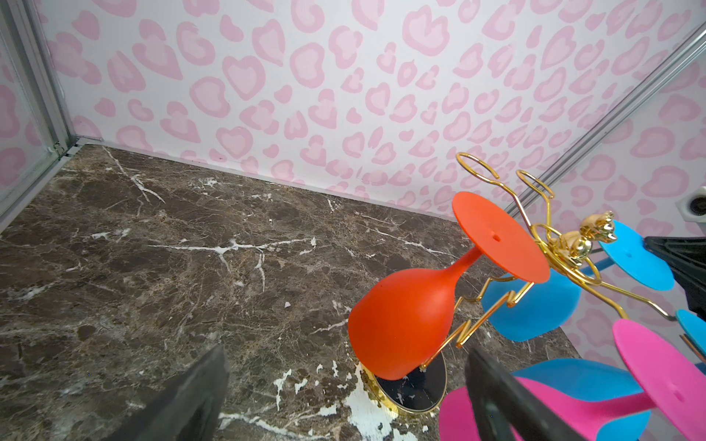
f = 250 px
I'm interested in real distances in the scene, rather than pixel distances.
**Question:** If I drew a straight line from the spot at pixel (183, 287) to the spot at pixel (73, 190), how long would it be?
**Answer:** 9.3 inches

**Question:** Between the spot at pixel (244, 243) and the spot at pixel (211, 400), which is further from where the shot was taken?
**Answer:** the spot at pixel (244, 243)

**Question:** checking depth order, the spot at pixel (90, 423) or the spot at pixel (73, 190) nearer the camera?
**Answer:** the spot at pixel (90, 423)

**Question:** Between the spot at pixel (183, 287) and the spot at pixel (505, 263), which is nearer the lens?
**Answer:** the spot at pixel (505, 263)

